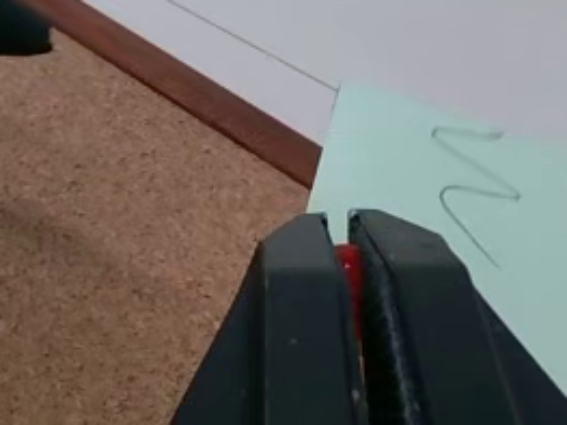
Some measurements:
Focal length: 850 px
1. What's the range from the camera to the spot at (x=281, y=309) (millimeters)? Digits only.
73
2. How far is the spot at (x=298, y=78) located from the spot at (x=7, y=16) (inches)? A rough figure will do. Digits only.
7
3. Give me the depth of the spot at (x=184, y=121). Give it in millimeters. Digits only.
264
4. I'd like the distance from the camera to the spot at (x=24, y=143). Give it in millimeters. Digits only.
241
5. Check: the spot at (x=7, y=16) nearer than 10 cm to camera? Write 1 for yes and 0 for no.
0
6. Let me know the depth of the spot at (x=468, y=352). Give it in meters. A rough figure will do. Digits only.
0.07
